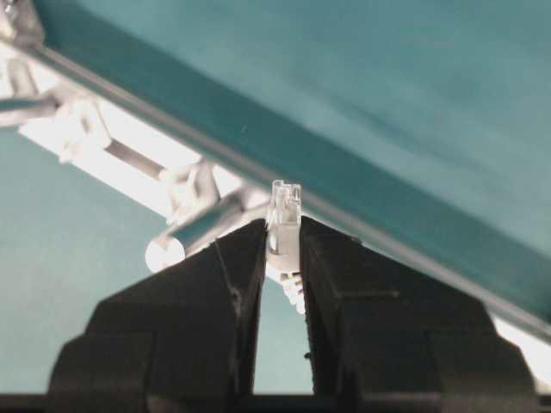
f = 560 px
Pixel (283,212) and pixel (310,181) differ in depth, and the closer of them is pixel (283,212).
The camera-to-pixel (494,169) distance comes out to 204 mm.
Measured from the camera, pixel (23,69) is 214 mm away.
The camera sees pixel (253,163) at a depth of 224 mm.
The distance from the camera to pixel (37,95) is 208 mm.
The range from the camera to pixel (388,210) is 218 mm.
